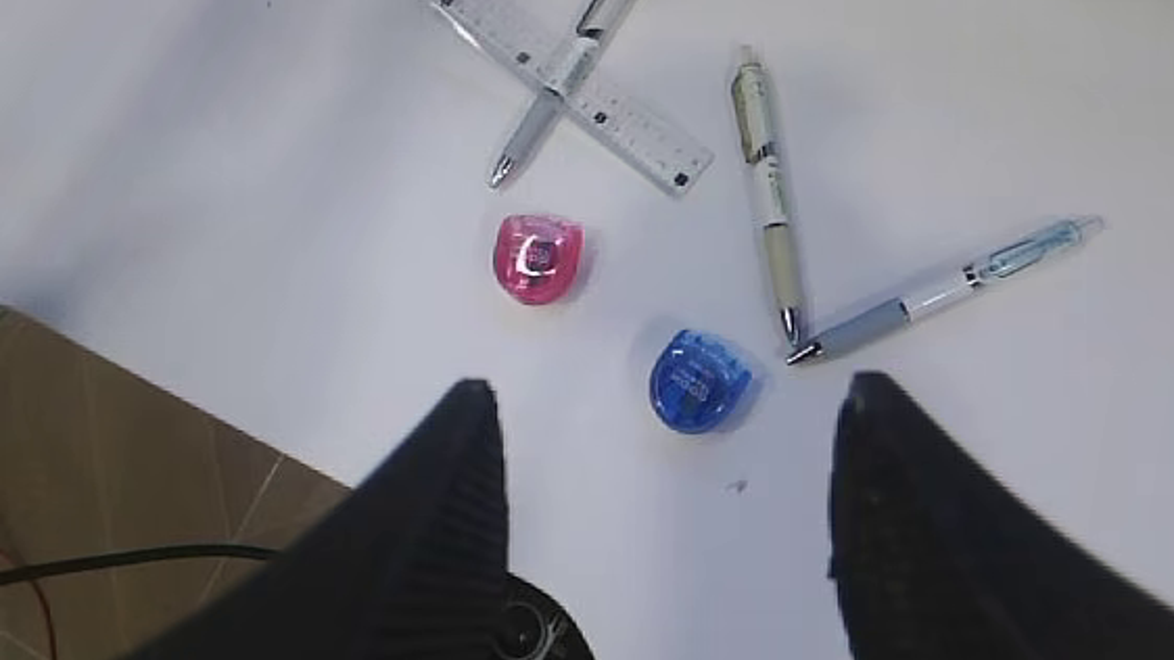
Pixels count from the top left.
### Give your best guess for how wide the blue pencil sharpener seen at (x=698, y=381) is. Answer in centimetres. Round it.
I'd say 4 cm.

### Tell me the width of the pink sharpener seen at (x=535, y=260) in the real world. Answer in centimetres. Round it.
Something like 4 cm.

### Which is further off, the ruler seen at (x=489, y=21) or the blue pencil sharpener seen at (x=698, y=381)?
The more distant is the ruler.

